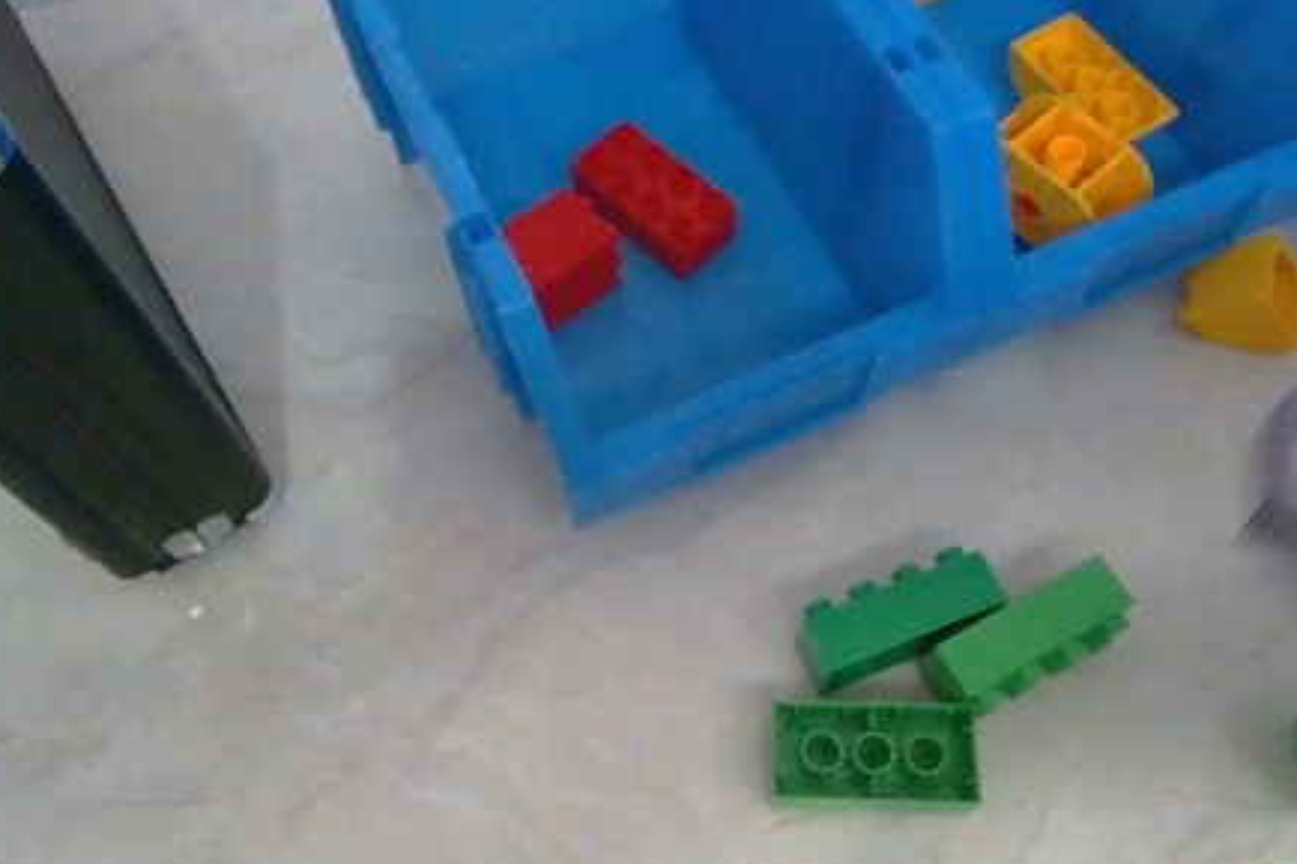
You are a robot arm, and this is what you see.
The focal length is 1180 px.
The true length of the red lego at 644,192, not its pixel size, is 2.7 inches.
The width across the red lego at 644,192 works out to 1.4 inches.
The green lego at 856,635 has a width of 1.0 inches.
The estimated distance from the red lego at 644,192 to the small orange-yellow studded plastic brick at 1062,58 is 7.2 inches.
